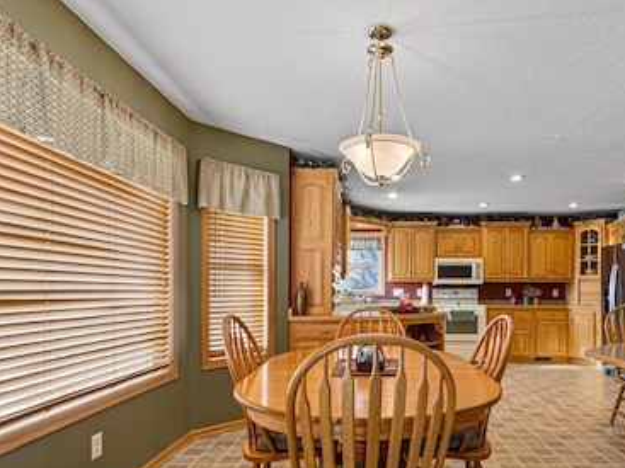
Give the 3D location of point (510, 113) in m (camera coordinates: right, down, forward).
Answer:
(1.40, -0.84, 3.16)

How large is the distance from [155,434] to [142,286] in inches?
36.9

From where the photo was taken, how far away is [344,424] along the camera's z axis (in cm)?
119

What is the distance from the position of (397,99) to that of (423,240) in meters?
4.23

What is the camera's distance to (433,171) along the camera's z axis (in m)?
4.69

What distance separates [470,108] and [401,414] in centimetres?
250

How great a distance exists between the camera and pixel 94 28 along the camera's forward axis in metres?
2.51

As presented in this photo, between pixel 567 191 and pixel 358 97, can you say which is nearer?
pixel 358 97

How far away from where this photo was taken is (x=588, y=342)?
6138 mm

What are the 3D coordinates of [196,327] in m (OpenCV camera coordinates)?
(-0.83, 0.71, 3.51)

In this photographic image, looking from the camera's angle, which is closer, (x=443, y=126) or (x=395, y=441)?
(x=395, y=441)

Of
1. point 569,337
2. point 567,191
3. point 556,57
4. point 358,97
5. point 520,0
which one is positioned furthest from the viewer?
point 569,337

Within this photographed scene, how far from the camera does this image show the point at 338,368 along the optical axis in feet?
6.67

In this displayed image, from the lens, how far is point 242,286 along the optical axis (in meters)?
3.76

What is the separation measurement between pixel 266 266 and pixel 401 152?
194 centimetres

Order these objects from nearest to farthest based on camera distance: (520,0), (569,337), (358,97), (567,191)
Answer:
(520,0), (358,97), (567,191), (569,337)

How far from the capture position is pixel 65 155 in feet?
7.84

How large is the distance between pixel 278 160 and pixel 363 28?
6.18 feet

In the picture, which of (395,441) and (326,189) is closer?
(395,441)

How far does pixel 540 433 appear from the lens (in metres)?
3.23

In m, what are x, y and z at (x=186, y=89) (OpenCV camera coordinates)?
(-0.75, -0.88, 3.12)

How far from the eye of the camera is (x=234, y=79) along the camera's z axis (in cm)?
290

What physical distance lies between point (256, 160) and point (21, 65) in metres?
2.04
